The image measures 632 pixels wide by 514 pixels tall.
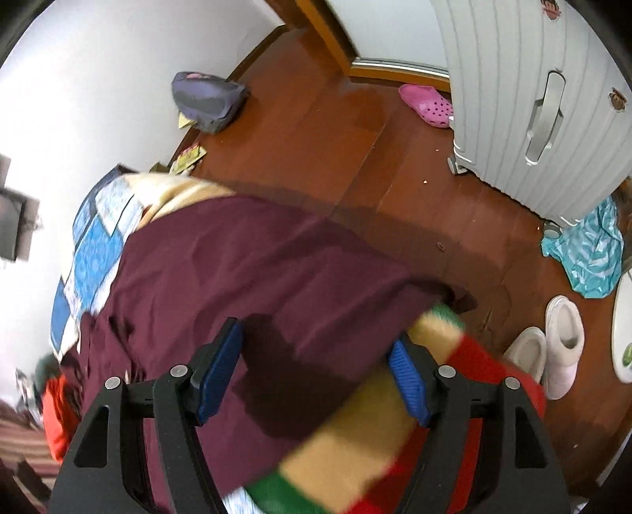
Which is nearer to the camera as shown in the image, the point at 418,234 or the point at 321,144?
the point at 418,234

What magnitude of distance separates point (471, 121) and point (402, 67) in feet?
1.50

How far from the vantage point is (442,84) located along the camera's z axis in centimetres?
48.7

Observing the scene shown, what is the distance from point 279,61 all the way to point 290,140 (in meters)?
0.77

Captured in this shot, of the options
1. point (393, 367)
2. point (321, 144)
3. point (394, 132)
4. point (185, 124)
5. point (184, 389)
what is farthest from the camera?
point (185, 124)

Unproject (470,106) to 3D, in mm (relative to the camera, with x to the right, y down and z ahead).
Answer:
(240, -231, 248)

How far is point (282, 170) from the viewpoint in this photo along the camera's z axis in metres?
0.81

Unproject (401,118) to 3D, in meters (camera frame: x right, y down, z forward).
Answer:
(0.282, -0.434, 0.611)

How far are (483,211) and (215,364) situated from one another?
61.1cm

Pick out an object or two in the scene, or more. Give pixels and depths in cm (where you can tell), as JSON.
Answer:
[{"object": "grey bag", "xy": [205, 99], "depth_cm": 95.9}, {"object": "white suitcase", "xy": [533, 99]}, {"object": "striped blanket", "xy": [395, 435]}, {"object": "pink clog", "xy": [427, 105], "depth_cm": 52.1}]

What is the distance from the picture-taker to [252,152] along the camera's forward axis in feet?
3.02

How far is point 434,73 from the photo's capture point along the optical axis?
1.575 ft

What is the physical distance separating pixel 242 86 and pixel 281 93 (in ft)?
0.90

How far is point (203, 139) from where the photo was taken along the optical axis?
3.867 ft

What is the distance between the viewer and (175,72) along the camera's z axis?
3.042 feet

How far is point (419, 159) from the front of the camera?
22.34 inches

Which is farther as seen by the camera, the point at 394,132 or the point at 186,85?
the point at 186,85

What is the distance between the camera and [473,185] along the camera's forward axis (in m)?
0.48
